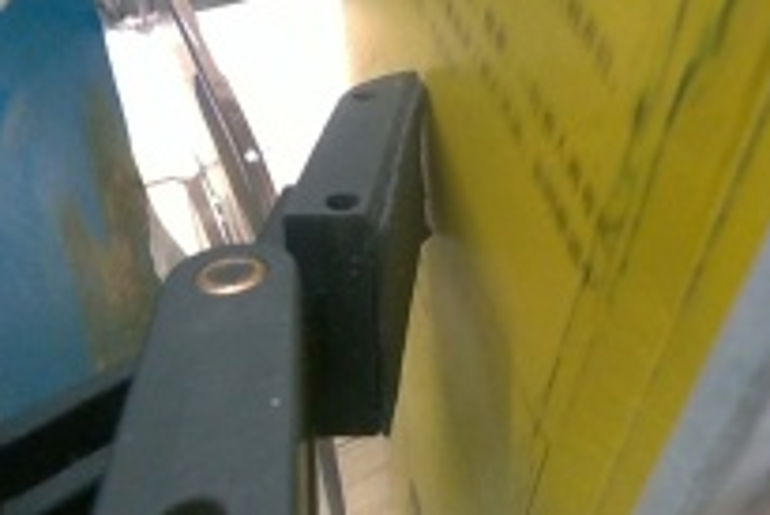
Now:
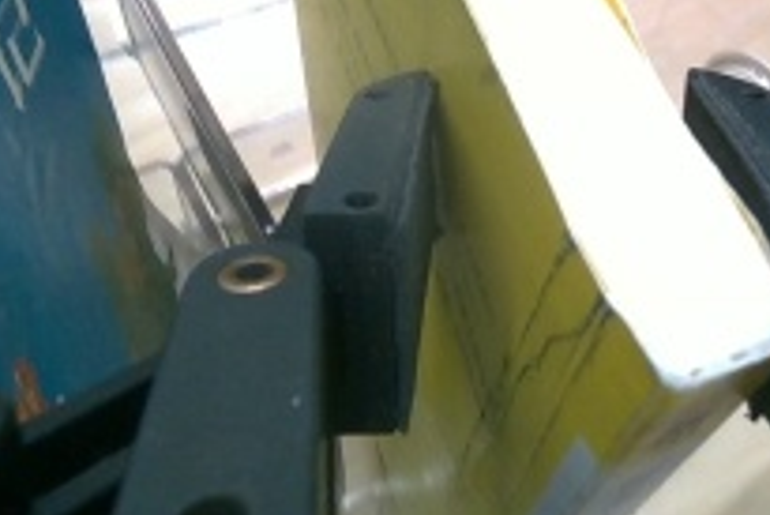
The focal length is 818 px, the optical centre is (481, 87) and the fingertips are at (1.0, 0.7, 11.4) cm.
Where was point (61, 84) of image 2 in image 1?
[45, 26]
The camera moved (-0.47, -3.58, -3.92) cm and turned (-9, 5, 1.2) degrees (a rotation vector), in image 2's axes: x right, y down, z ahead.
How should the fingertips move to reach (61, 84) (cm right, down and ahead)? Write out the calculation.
Match in image 1: (45, 26)
Lens distortion: small
Without the rotation = (45, 26) rotated by (9, -5, -1.2) degrees = (-67, -102)
Parallax in y = -102 - 84 = -186 px
Pixels from centre = -102 - 87 = -189 px
Depth = (focal length * move down - pixels from centre * move ahead) / parallax = (818 * (-3.58) - (-189) * (-3.92)) / (-186) = (-2928.44 - 740.88) / (-186) = -3669.32 / (-186) = 19.7 cm
Right of the camera = (x - centre x) * depth / focal length = (61 - 481) * 19.7 / 818 = -10.1 cm
Down from the camera = (y - centre y) * depth / focal length = (84 - 87) * 19.7 / 818 = -0.1 cm
Offset = (right, down, depth) - fingertips = (-10.1, -0.1, 19.7) - (1.0, 0.7, 11.4) = (-11.1, -0.8, 8.3) cm
Would the fingertips close on that exact spot? no
